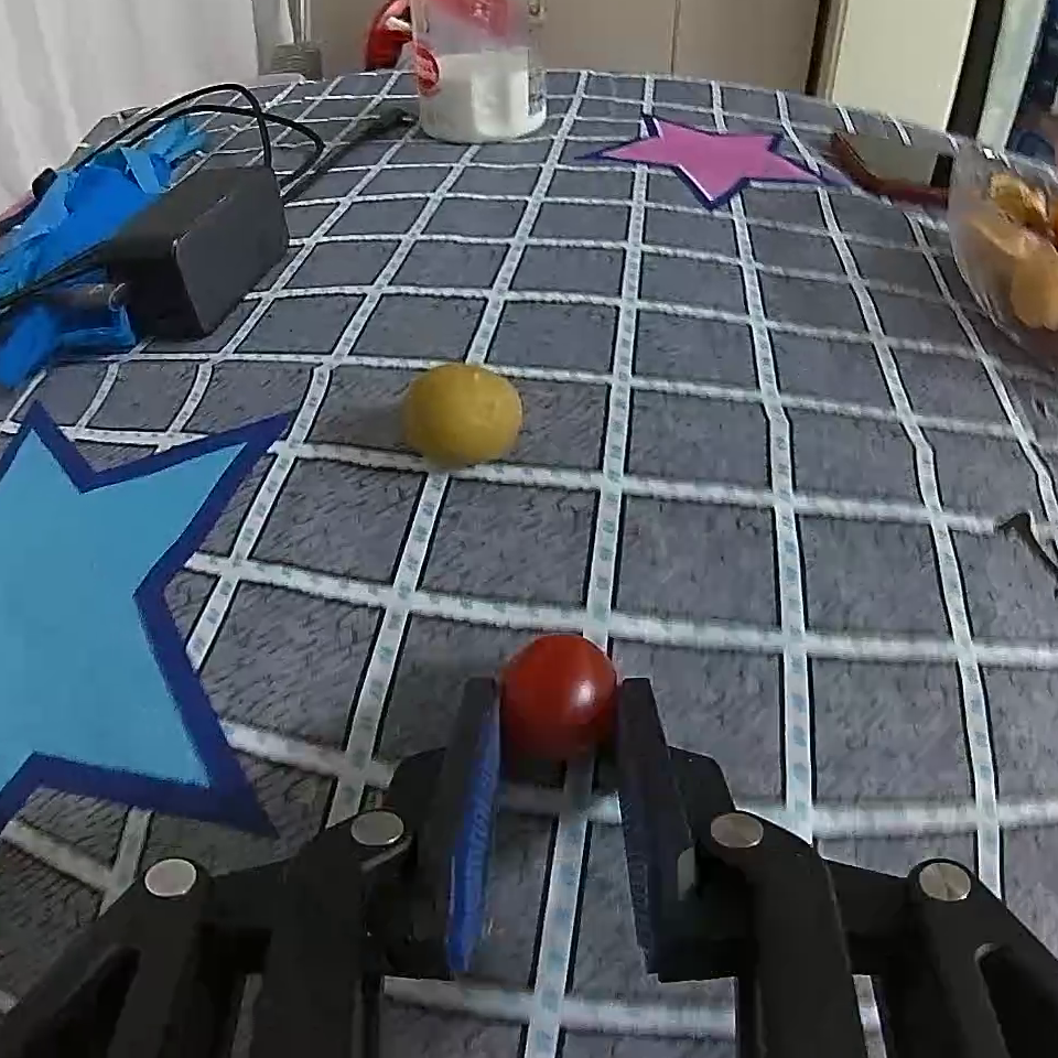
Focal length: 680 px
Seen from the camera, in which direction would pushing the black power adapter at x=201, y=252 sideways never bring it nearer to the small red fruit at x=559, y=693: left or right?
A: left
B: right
A
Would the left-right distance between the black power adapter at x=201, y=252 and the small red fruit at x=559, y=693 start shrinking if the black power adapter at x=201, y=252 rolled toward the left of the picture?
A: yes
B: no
B
